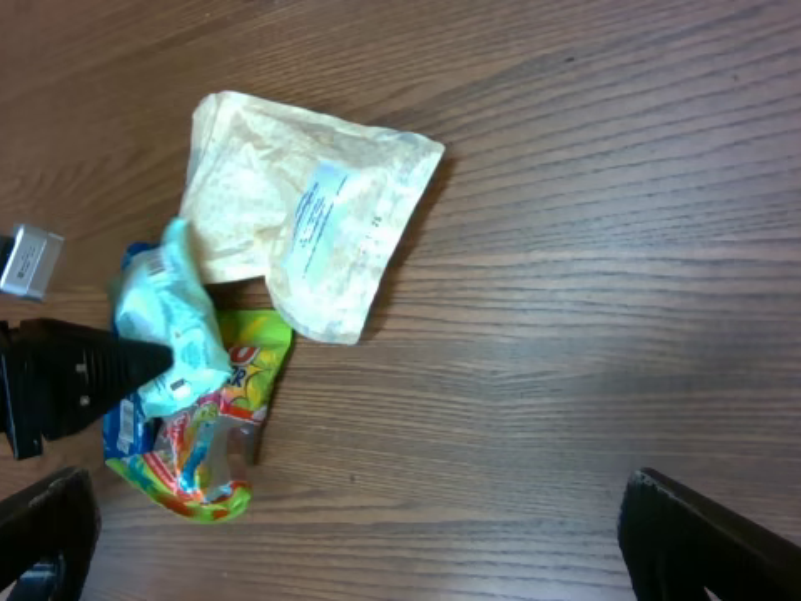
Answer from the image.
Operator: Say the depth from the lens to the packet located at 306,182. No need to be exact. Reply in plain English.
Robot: 36 centimeters.
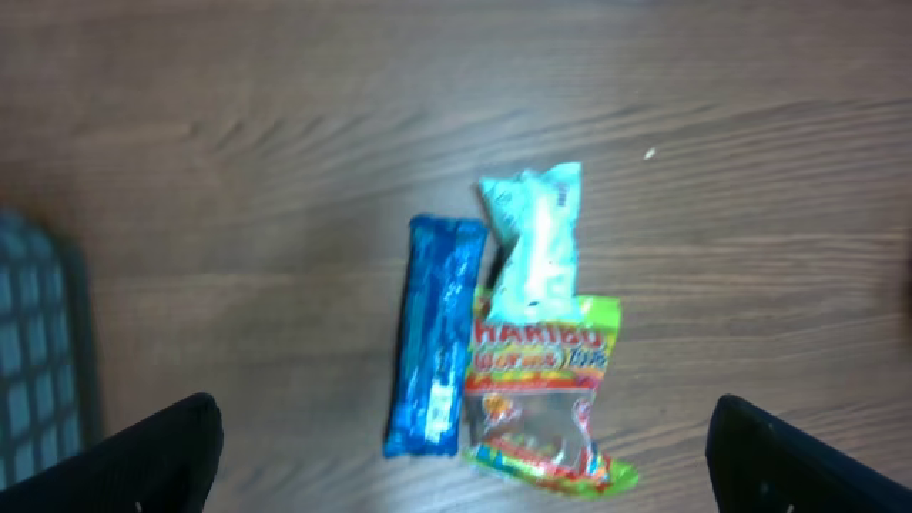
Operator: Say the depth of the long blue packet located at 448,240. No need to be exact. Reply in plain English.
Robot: 36 centimeters.
